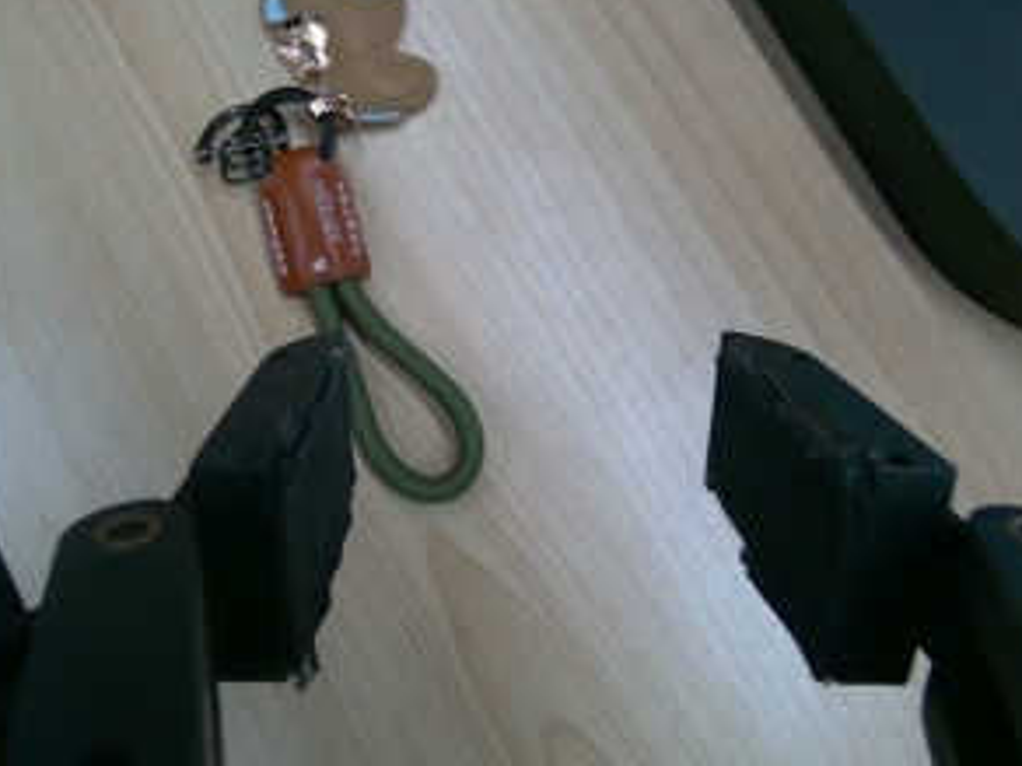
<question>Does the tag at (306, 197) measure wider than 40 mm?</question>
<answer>No.</answer>
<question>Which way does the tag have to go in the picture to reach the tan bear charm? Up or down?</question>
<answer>up</answer>
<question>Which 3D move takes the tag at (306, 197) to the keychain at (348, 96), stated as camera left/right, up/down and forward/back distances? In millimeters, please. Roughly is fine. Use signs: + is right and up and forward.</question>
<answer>(9, 32, 14)</answer>
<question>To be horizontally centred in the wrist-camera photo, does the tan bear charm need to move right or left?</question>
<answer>right</answer>
